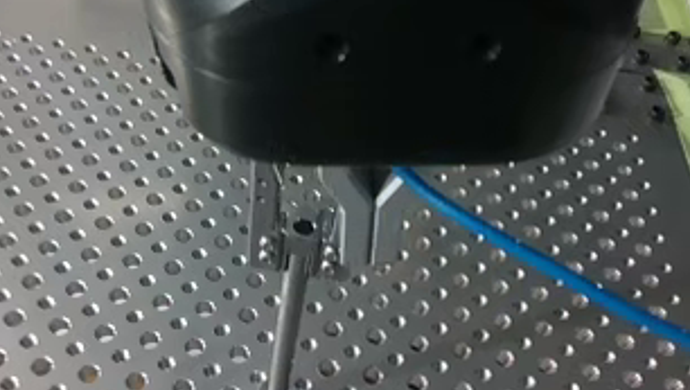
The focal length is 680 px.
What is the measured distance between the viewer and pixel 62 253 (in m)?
0.321

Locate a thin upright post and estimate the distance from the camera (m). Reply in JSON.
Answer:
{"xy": [285, 341], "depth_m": 0.242}

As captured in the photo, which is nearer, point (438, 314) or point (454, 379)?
point (454, 379)

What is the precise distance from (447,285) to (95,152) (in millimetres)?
199

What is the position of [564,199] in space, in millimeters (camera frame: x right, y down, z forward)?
(124, 3, 392)

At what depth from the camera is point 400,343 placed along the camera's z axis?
0.315 meters

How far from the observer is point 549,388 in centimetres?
31.1

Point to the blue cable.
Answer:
(567, 271)

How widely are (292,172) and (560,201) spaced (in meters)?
0.151

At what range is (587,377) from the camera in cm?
32.2

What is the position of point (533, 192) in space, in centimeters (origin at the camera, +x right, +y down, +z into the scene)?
(10.6, -0.1, 39.2)

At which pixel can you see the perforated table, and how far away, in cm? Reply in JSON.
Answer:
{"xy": [3, 262], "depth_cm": 31.4}

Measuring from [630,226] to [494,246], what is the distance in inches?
3.26

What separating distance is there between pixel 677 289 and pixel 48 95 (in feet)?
1.177

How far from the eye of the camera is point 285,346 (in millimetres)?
244

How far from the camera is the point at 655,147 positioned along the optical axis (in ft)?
1.414

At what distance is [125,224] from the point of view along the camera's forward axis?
33.8 centimetres

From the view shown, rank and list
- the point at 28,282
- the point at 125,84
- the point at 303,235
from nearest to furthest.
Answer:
the point at 303,235, the point at 28,282, the point at 125,84

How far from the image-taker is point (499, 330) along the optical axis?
0.328 meters

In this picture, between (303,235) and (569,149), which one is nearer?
(303,235)
